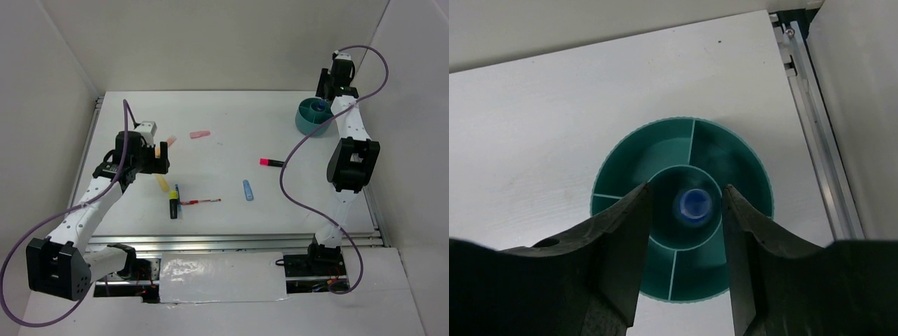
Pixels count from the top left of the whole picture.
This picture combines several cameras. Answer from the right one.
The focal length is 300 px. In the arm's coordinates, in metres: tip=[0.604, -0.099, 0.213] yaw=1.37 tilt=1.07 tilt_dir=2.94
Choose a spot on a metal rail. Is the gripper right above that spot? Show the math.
Metal rail: at (823, 132)
Going straight down, the gripper lands at: (689, 196)
Error right in the picture ≈ 0.174 m
Error up in the picture ≈ 0.097 m
Picture right, in the arm's axes = (cos(yaw), sin(yaw)) = (cos(1.37), sin(1.37)) = (0.199, 0.980)
Picture up, in the arm's axes = (-sin(yaw), cos(yaw)) = (-0.980, 0.199)
Move = error right × picture right + error up × picture up = 0.174 × (0.199, 0.980) + 0.097 × (-0.980, 0.199) = (-0.060, 0.190) m
New position = tip + move = (0.604, -0.099) + (-0.060, 0.190) = (0.544, 0.091) m
Distance to move = √((-0.060)² + 0.190²) = 0.199 m
Lined up (within 0.02 m)? 0.199 ≥ 0.02, so no
